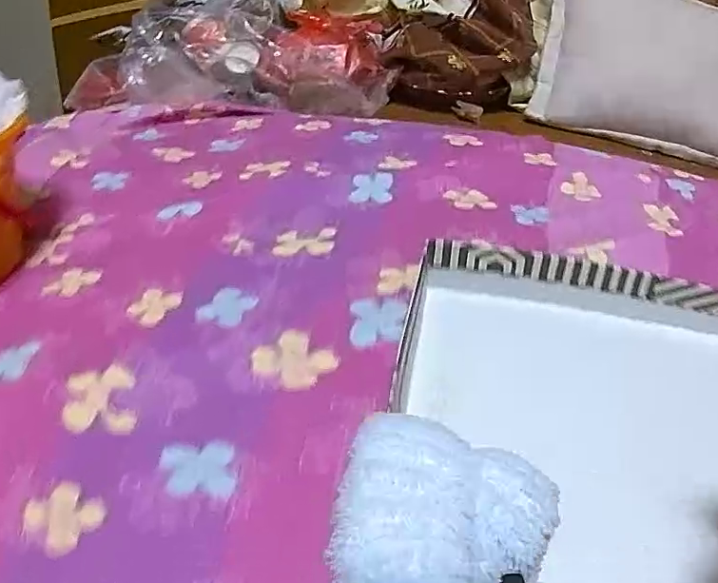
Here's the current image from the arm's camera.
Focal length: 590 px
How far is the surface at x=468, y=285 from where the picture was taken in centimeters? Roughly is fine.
37 centimeters
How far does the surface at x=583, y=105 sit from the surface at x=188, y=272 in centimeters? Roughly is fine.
65 centimeters
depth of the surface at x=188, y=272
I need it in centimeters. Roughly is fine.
40 centimeters
